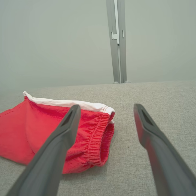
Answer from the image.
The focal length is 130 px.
| farther object (the point at 111,15 | the pale wall at 37,41) | the pale wall at 37,41 |
| the point at 70,125 observed depth | 3 inches |
| the point at 191,67 to the pale wall at 37,41 dist | 33 inches |
